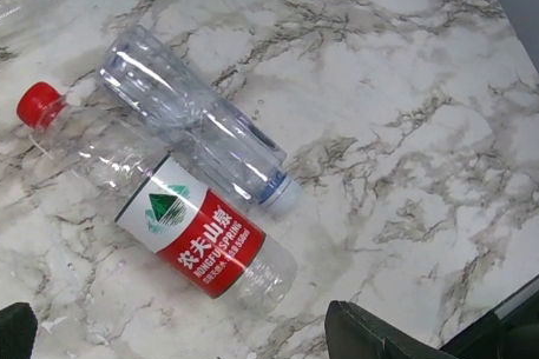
### If someone who confuses left with right were asked to point at the object on the right here, which would they point at, the red cap near <41, 104> or the bottle near <176, 215>?
The red cap.

### Which side edge of the frame is the red cap near <41, 104> closest to: left or right?
Left.

